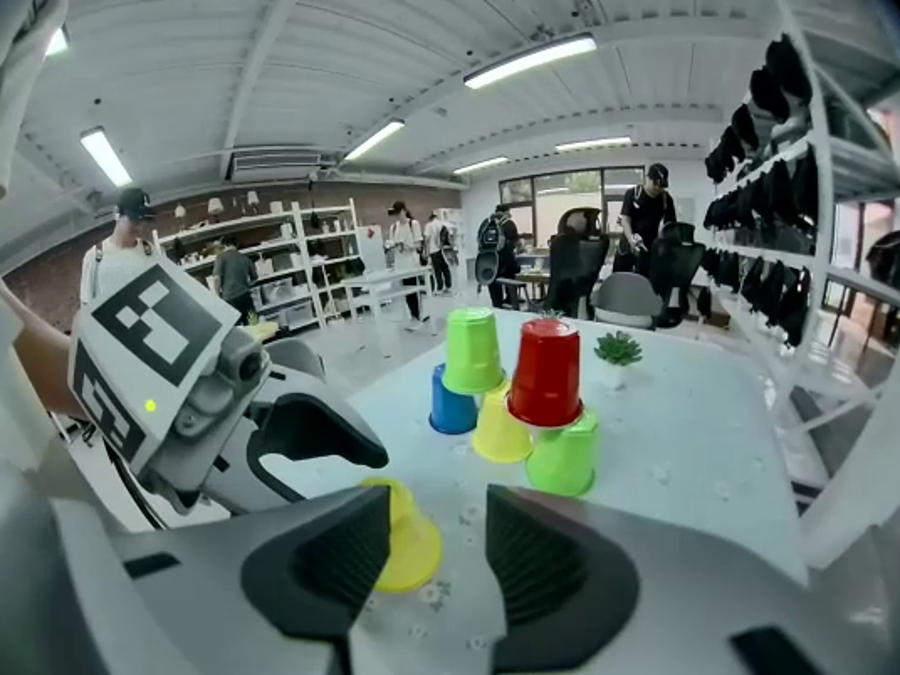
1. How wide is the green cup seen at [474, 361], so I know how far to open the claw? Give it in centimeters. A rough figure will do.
About 5cm across.
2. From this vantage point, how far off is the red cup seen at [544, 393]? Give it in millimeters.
Close to 192mm.
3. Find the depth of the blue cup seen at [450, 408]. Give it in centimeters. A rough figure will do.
I'd estimate 31cm.
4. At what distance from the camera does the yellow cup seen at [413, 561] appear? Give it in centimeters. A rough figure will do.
Its depth is about 16cm.
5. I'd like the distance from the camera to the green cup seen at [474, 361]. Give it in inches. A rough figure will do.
I'd estimate 10in.
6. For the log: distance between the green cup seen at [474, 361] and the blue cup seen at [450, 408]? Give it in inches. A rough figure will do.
Roughly 3in in a straight line.
